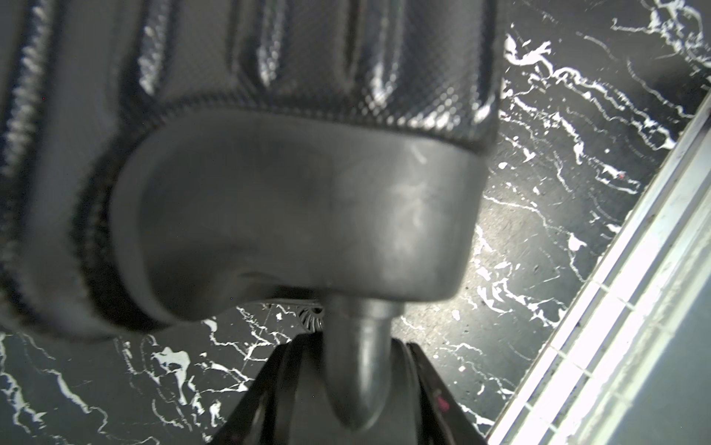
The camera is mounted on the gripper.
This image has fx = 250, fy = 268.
Determine whether the surface at column 598, row 116 is positioned at a distance of less than 100 mm from the camera. No
Camera-to-surface at column 554, row 231 range? 261 mm
how far is the surface at column 470, row 290 from the surface at column 576, row 399 in real life 144 mm
Does the surface at column 470, row 290 lie beyond 100 mm of the camera? Yes
Calculate the distance from the surface at column 616, row 257 to the surface at column 598, row 116. 142 mm
